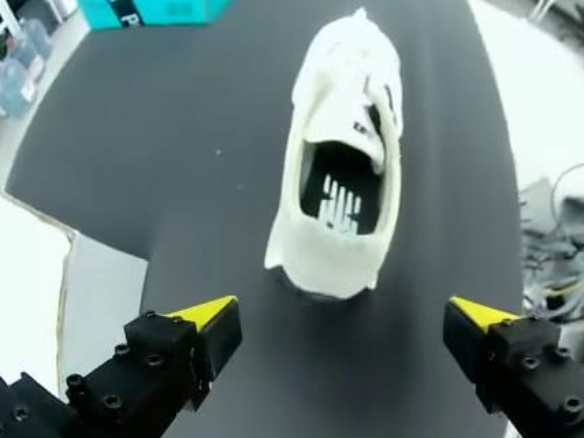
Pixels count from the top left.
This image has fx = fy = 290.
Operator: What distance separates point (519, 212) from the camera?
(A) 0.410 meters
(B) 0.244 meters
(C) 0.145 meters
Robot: B
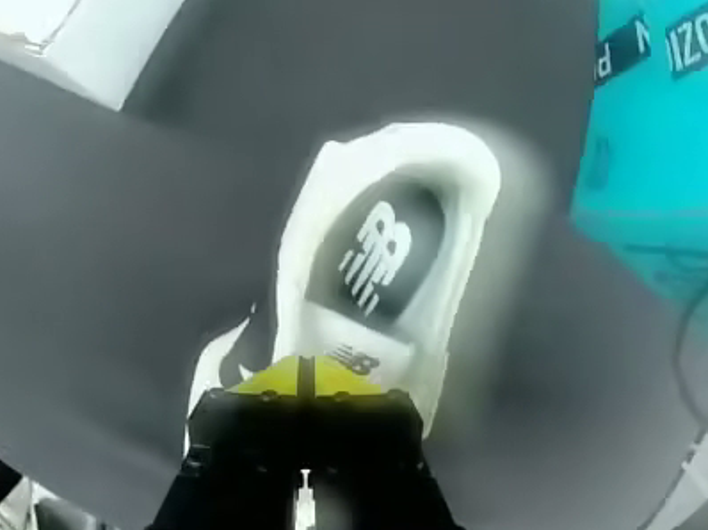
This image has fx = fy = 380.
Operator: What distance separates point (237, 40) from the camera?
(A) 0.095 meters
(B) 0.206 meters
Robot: B
